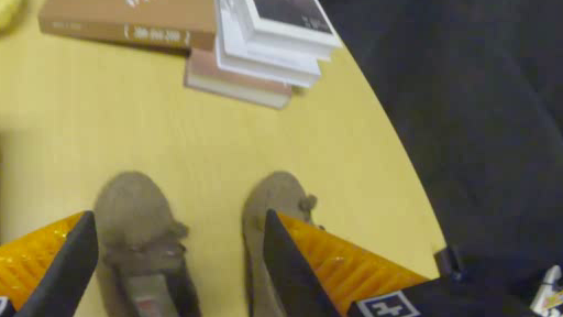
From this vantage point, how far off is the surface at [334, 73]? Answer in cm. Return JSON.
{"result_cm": 71.9}

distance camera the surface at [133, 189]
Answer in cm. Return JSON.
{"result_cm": 32.2}

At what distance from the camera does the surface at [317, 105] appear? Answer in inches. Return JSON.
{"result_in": 24.9}

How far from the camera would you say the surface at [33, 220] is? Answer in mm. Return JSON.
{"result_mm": 308}

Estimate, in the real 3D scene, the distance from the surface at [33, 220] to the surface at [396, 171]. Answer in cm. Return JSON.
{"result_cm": 56.2}

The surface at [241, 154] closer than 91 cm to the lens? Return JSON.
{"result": true}

